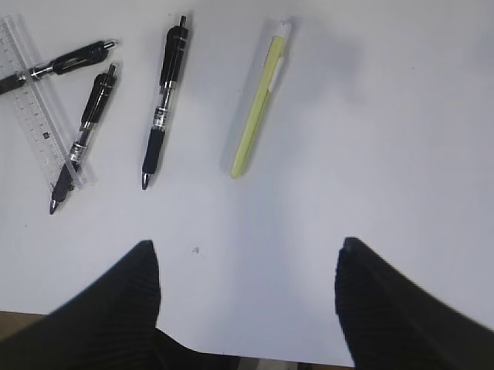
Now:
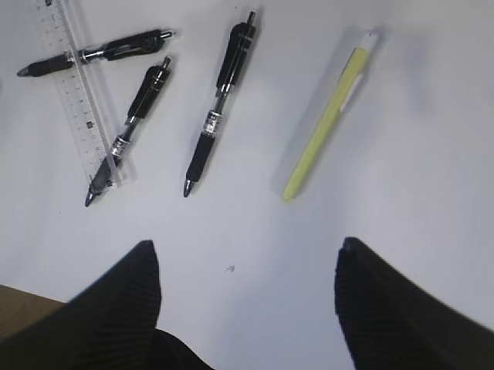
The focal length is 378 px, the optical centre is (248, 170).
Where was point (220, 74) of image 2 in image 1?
[162, 73]
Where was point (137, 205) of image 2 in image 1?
[100, 205]
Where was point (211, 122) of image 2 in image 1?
[159, 117]
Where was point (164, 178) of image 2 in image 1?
[122, 176]
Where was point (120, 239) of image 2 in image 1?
[87, 240]
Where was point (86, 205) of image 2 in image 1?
[51, 213]
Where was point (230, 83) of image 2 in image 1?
[172, 80]
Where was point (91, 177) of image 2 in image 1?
[53, 185]
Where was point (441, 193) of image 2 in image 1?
[363, 151]
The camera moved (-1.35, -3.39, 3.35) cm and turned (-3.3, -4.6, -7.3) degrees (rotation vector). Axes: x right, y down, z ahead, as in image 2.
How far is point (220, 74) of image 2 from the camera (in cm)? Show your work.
Same point in image 1: (162, 73)
Lens distortion: small
With the camera's turn undone = (162, 73) rotated by (3.3, 4.6, 7.3) degrees = (207, 43)
Parallax in y = 43 − 74 = -31 px
Pixels from centre = 43 − 170 = -127 px
Depth = (focal length × move down − pixels from centre × move ahead) / parallax = (378 × (-3.39) − (-127) × 3.35) / (-31) = (-1281.42 − (-425.45)) / (-31) = -855.97 / (-31) = 27.6 cm
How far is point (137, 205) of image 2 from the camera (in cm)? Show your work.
Same point in image 1: (100, 205)
Lens distortion: small
With the camera's turn undone = (100, 205) rotated by (3.3, 4.6, 7.3) degrees = (132, 166)
Parallax in y = 166 − 205 = -39 px
Pixels from centre = 166 − 170 = -4 px
Depth = (focal length × move down − pixels from centre × move ahead) / parallax = (378 × (-3.39) − (-4) × 3.35) / (-39) = (-1281.42 − (-13.4)) / (-39) = -1268.02 / (-39) = 32.5 cm
